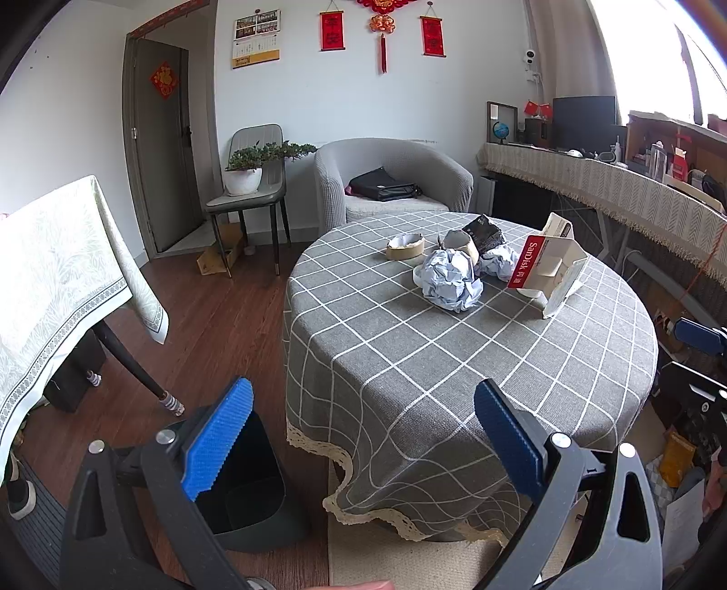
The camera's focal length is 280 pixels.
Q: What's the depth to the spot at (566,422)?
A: Estimated at 13.2 centimeters.
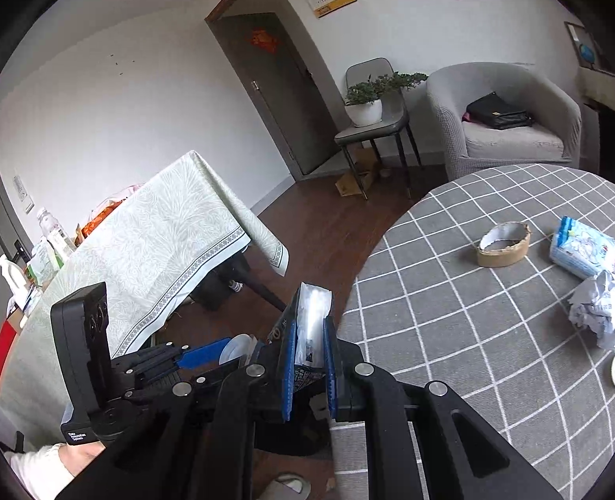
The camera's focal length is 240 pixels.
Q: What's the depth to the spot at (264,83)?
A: Estimated at 194.6 centimeters.
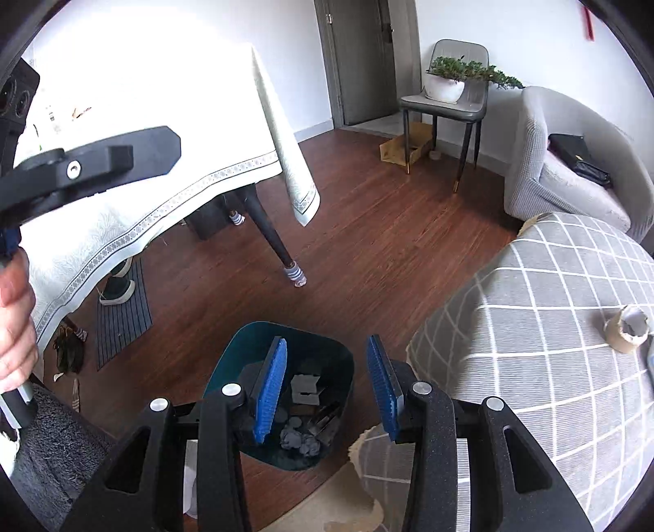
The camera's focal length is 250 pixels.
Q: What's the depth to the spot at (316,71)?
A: Estimated at 155.8 centimeters.
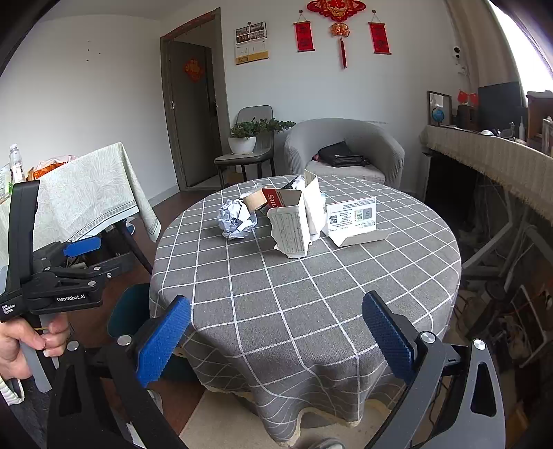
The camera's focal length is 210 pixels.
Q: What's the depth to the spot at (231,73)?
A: Estimated at 153.4 centimeters.
